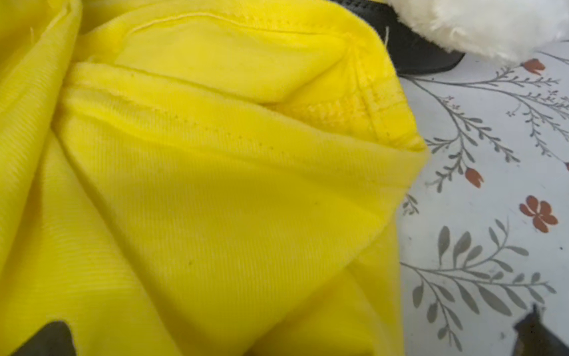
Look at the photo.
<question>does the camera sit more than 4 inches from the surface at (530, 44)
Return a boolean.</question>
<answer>True</answer>
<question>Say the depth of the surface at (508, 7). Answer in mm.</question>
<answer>~166 millimeters.</answer>
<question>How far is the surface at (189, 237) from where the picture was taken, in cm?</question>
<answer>~14.8 centimeters.</answer>
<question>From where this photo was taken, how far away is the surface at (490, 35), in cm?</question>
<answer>~17.5 centimeters.</answer>
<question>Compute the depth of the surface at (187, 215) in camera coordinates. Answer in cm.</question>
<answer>~15.0 centimeters.</answer>
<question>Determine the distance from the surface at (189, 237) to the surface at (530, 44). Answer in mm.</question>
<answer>~149 millimeters.</answer>
